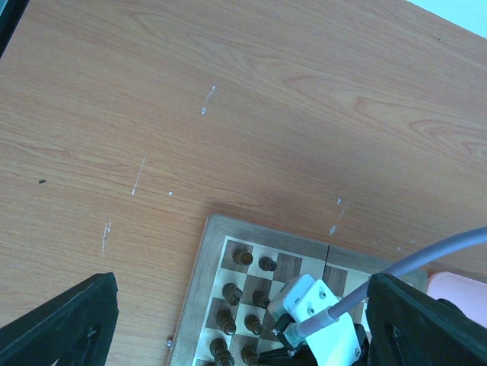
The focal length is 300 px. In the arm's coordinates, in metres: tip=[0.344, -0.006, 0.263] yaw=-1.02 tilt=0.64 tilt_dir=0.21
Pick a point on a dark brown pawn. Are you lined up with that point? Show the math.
Dark brown pawn: at (225, 322)
Going straight down, the gripper lands at: (188, 251)
Gap right in the image ≈ 0.035 m
Gap up in the image ≈ -0.067 m
Image right, in the arm's axes = (cos(yaw), sin(yaw)) = (cos(-1.02), sin(-1.02)) = (0.523, -0.852)
Image up, in the arm's axes = (-sin(yaw), cos(yaw)) = (0.852, 0.523)
Move = gap right * image right + gap up * image up = 0.035 * (0.523, -0.852) + (-0.067) * (0.852, 0.523) = (-0.039, -0.065) m
Target = tip + move = (0.344, -0.006) + (-0.039, -0.065) = (0.305, -0.071) m
Length of the move = sqrt((-0.039)^2 + (-0.065)^2) = 0.076 m
Lined up (within 0.02 m)? 0.076 >= 0.02, so no
